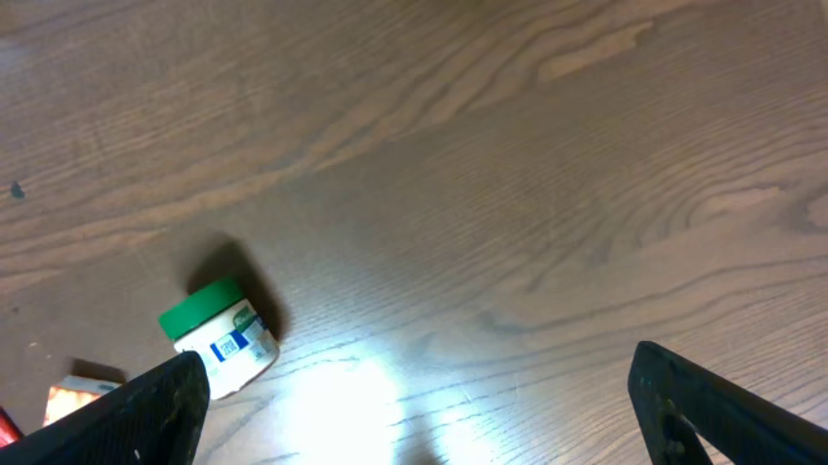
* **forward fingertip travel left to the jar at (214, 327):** 18.9cm
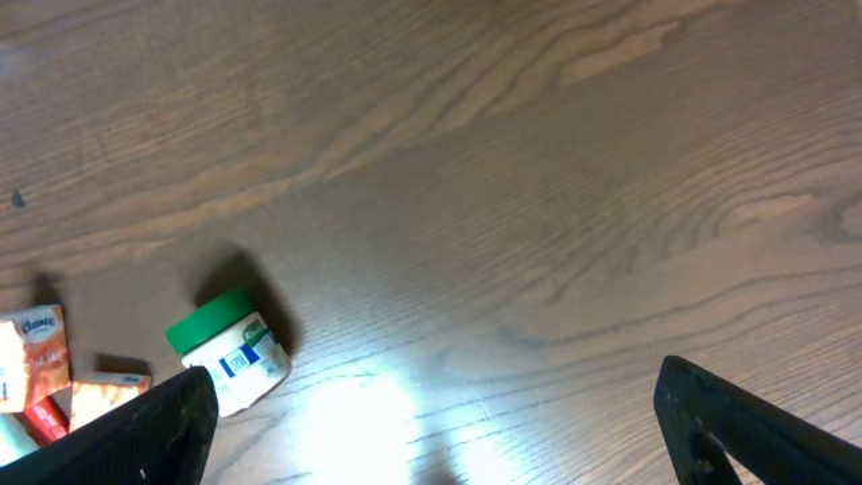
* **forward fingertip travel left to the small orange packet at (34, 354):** 20.5cm
